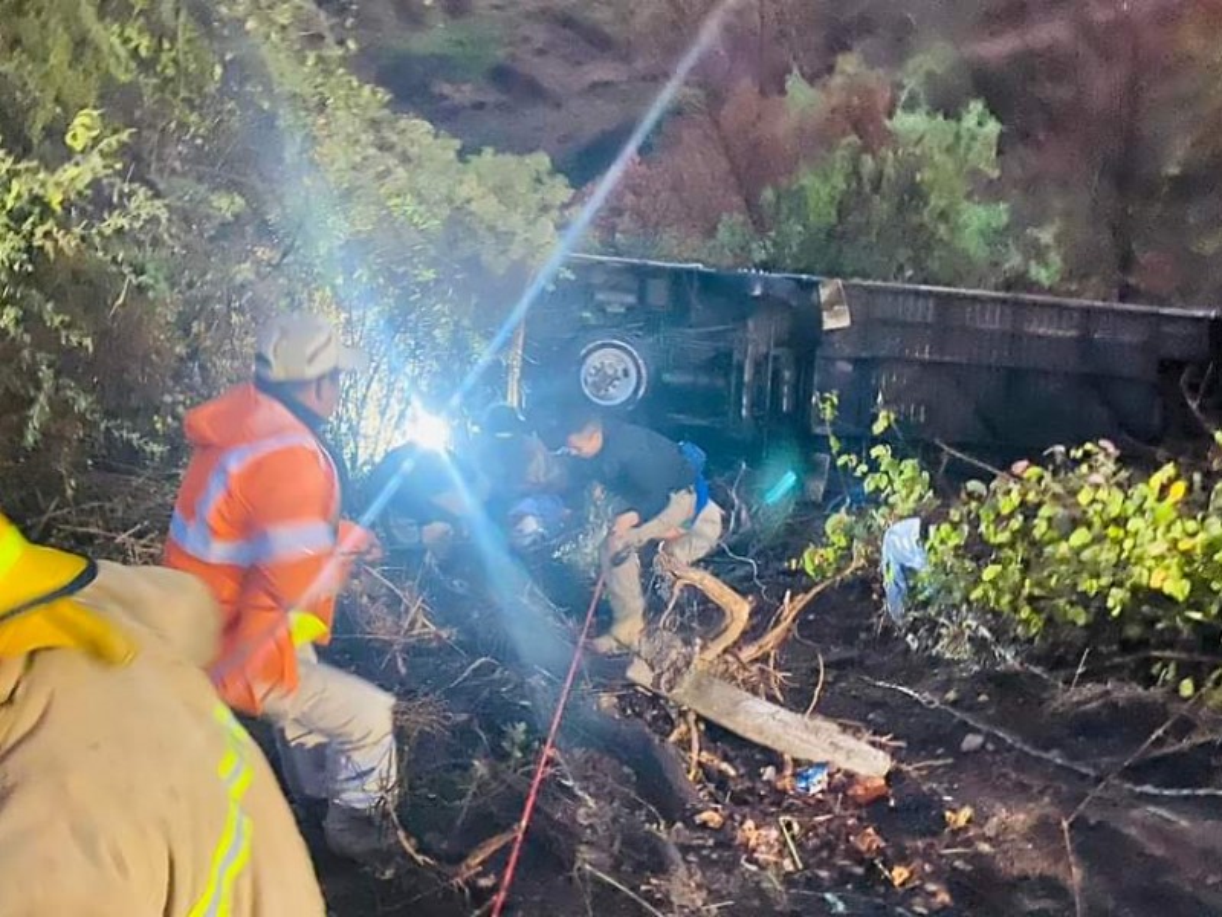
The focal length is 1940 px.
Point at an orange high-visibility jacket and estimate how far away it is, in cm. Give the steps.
Pixel: (257, 534)
Endpoints: (248, 384), (260, 708)
Apparent size = sqrt((260 - 248)**2 + (708 - 384)**2) = 324 px
True size ~ 80.6 cm
Depth = focal length * true size / apparent size = 1940 * 80.6 / 324 = 482.6 cm
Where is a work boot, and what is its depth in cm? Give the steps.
Pixel: (362, 838)
Endpoints: (327, 813), (400, 864)
Apparent size = sqrt((400 - 327)**2 + (864 - 813)**2) = 89 px
True size ~ 21.9 cm
Depth = focal length * true size / apparent size = 1940 * 21.9 / 89 = 477.4 cm
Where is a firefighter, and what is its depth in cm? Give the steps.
Pixel: (289, 576)
Endpoints: (261, 329), (339, 852)
Apparent size = sqrt((339 - 261)**2 + (852 - 329)**2) = 529 px
True size ~ 132.0 cm
Depth = focal length * true size / apparent size = 1940 * 132.0 / 529 = 484.1 cm
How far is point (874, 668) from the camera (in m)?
4.88
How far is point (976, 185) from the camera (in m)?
5.13
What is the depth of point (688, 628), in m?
4.96
